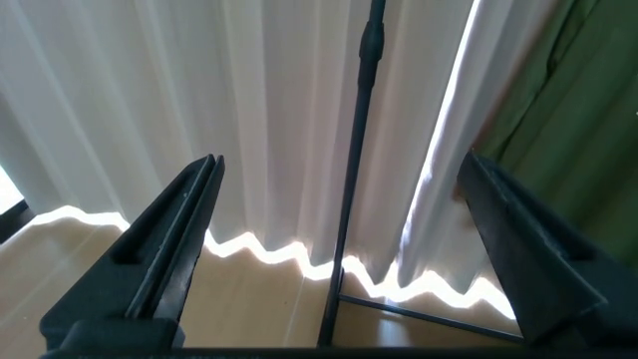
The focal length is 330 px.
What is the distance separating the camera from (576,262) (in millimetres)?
95

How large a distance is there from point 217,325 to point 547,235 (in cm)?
108.5

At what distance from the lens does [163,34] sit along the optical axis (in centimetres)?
72.8

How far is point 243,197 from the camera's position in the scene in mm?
1088

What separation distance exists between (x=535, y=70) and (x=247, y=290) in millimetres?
1000

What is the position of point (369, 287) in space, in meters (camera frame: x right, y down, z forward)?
(0.188, 0.359, 1.102)

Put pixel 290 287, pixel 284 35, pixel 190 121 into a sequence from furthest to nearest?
pixel 290 287
pixel 190 121
pixel 284 35

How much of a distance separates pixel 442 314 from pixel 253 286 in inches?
24.67

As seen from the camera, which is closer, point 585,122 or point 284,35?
point 585,122

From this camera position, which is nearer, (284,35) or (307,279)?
(284,35)

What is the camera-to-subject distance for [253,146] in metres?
0.897

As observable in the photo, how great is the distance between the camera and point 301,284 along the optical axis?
1132 mm

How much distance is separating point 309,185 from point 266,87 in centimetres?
33.0

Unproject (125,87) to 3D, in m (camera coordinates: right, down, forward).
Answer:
(-0.508, -0.255, 0.876)

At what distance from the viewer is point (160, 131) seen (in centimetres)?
96.1

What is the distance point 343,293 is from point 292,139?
1.823 feet

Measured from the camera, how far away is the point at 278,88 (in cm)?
75.6

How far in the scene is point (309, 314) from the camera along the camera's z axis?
1049mm

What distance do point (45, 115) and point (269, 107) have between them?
0.781 metres

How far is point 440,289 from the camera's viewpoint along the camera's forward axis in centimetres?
108.6

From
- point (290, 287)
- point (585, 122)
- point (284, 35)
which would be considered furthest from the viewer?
point (290, 287)

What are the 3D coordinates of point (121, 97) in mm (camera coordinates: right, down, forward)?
(-534, -234, 902)

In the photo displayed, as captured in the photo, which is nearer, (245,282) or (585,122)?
(585,122)
